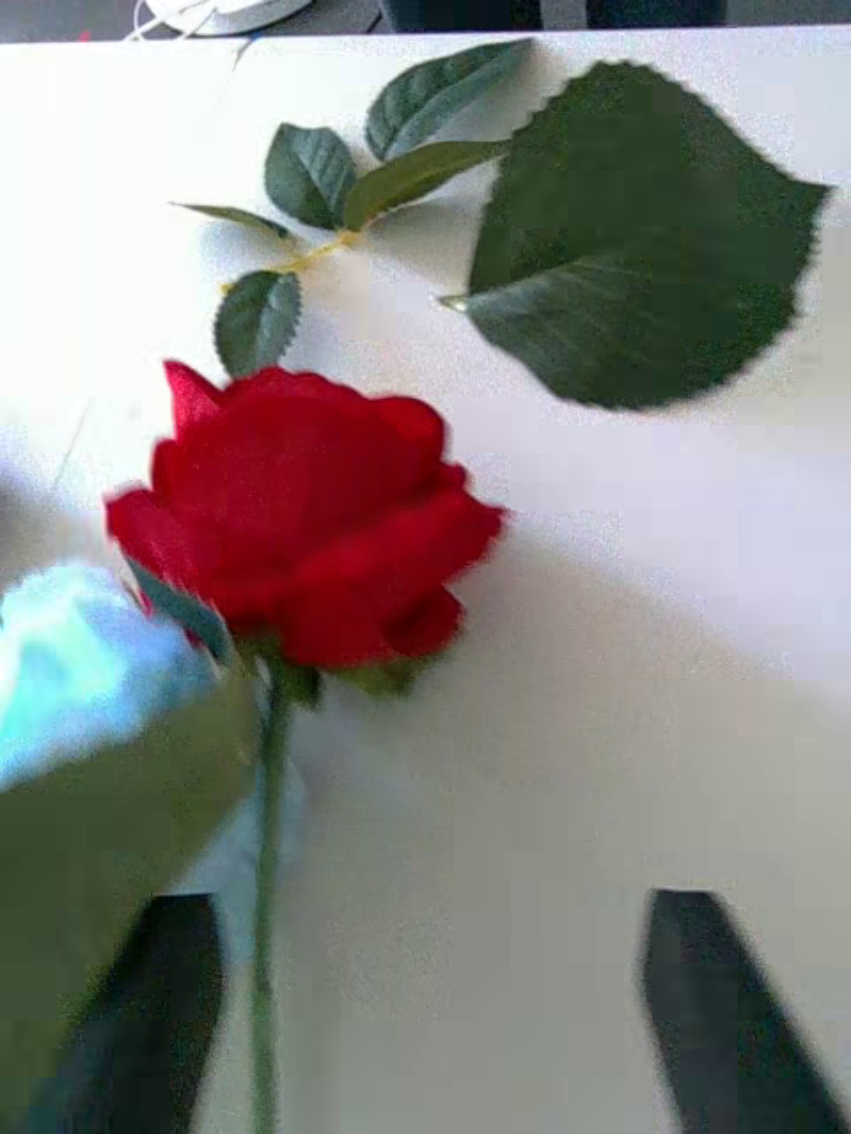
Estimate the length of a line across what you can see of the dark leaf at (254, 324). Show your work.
Actual size ≈ 2.7 cm
Opposite edges: (215, 324), (296, 324)
Size in the image = 296 - 215 = 81 px
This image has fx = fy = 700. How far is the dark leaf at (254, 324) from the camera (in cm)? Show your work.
Depth = focal length * actual size / size in the image = 700 * 2.7 / 81 = 23.3 cm
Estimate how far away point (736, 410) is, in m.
0.19
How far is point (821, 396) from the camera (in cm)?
18.6
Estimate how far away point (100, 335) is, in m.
0.25
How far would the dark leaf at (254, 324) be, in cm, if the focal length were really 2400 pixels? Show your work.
Depth = focal length * actual size / size in the image = 2400 * 2.7 / 81 = 80.0 cm
